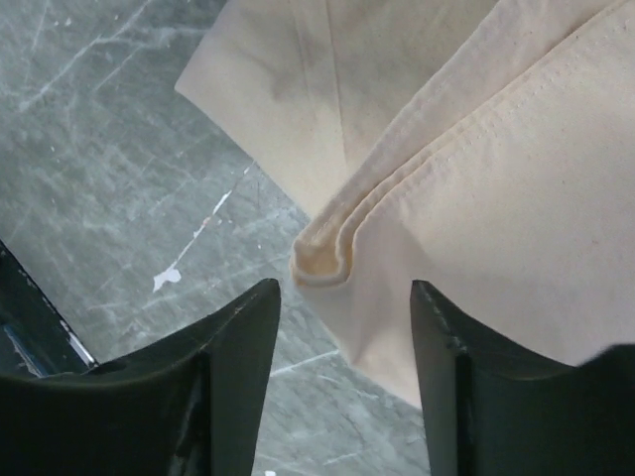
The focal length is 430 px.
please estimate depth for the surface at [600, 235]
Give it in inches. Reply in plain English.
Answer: From the lens, the surface at [600, 235] is about 6.4 inches away.
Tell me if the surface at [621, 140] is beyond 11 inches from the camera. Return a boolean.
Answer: False
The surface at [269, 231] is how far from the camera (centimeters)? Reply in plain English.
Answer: The surface at [269, 231] sits 30.8 centimeters from the camera.
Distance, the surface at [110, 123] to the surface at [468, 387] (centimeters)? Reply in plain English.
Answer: distance from the surface at [110, 123] to the surface at [468, 387] is roughly 36.1 centimeters
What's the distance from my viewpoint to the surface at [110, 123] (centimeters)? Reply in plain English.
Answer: Looking through the camera, the surface at [110, 123] is about 35.3 centimeters away.
